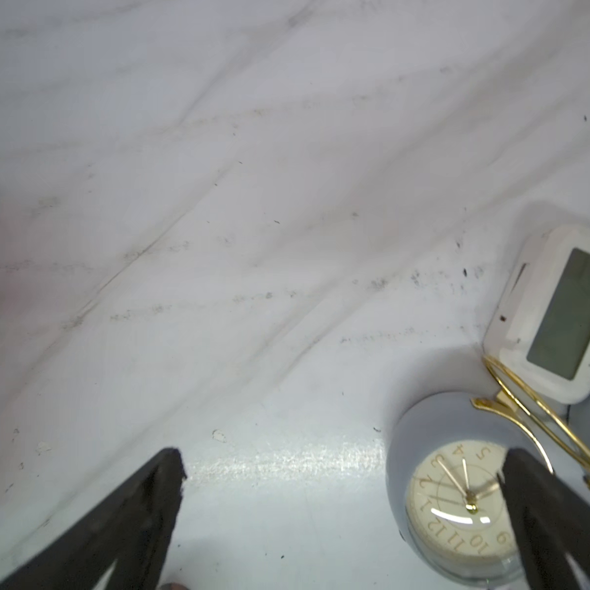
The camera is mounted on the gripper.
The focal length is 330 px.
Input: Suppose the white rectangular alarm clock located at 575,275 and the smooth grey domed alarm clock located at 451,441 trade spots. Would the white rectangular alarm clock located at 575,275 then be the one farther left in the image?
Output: Yes
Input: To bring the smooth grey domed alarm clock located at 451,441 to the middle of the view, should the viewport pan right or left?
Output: Right
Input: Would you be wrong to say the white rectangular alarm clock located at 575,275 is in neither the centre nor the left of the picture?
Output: No
